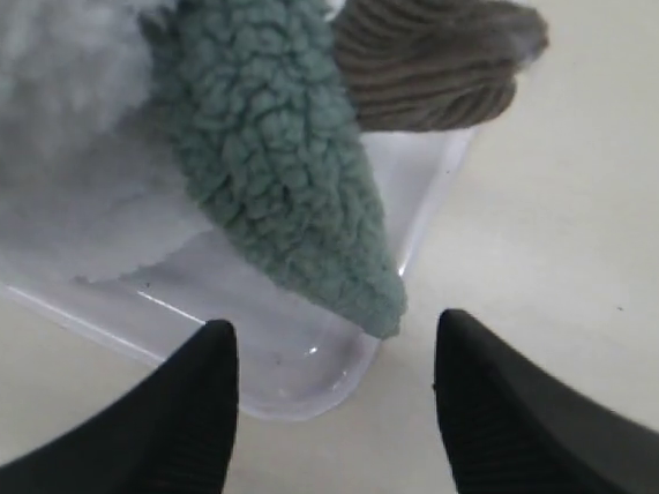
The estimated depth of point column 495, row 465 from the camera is 8.9 cm.
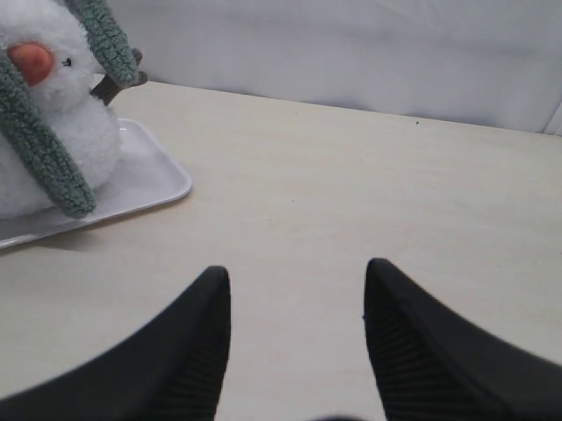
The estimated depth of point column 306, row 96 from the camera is 69.6 cm.
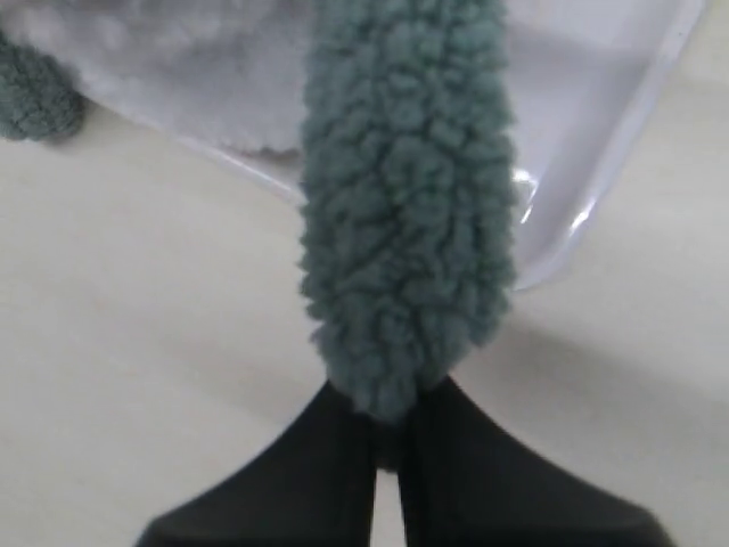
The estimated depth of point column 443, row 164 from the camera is 9.1 cm.
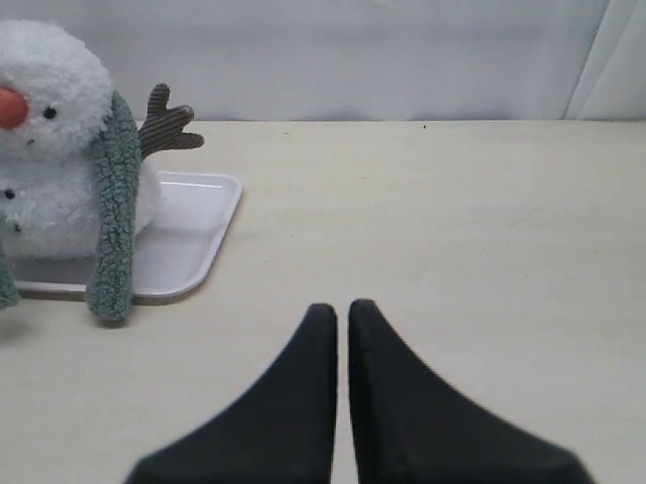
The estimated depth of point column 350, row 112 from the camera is 69.4 cm.
